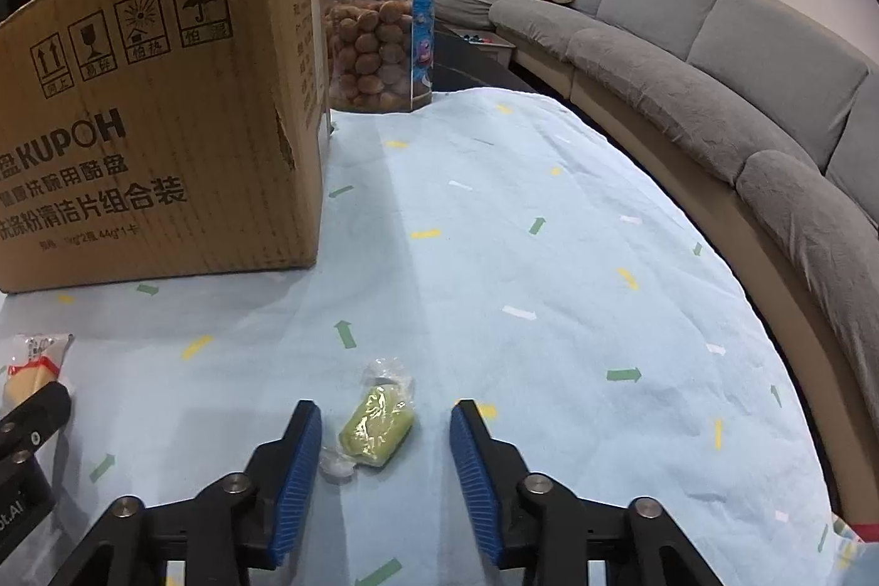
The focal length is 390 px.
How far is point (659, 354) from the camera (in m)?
0.141
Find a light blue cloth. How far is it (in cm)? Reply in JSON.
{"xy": [496, 249], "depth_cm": 18.4}
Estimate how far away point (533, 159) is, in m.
0.243
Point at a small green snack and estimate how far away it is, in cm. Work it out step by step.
Pixel: (381, 421)
Edges: (356, 409), (402, 439)
Apparent size = sqrt((402 - 356)**2 + (439 - 409)**2) = 55 px
Physical size ~ 1.8 cm
Depth = focal length * physical size / apparent size = 390 * 1.8 / 55 = 12.8 cm
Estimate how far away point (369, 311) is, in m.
0.160
